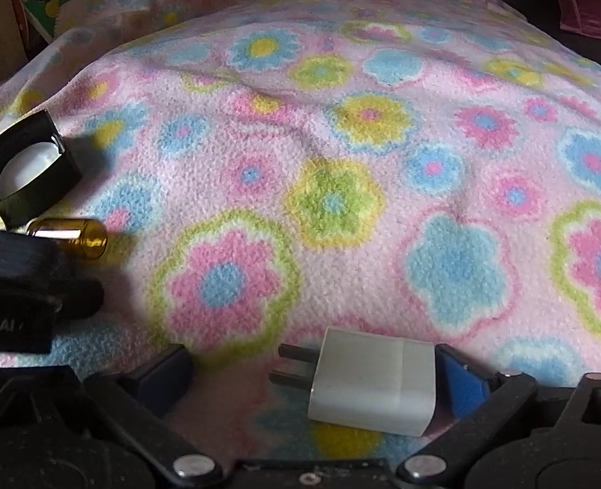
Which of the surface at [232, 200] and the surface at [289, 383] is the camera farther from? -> surface at [232, 200]
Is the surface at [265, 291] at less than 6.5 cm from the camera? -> No.
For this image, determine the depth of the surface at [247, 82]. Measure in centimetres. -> 26.8
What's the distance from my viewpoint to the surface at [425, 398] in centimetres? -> 9.7
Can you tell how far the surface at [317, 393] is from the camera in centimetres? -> 10.4
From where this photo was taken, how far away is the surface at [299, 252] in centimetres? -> 17.1
